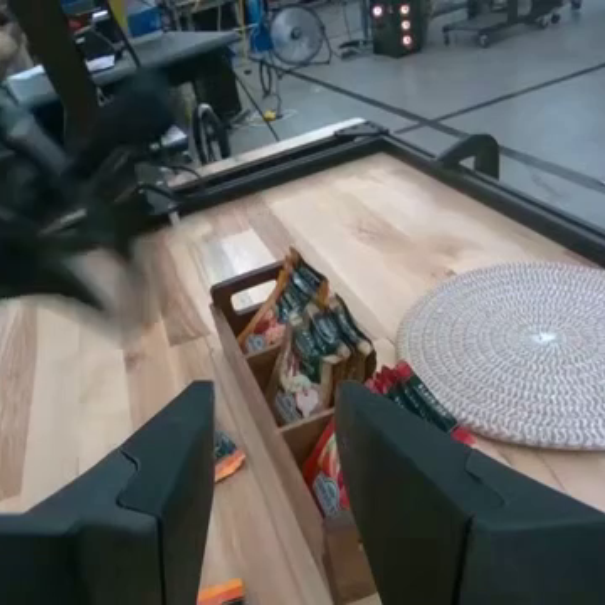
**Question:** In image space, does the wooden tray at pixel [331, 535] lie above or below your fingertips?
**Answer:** Below.

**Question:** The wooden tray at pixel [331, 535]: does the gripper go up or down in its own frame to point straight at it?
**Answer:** Down.

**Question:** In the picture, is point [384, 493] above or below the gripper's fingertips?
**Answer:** Below.

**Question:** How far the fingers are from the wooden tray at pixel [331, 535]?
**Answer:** 17.0 centimetres.

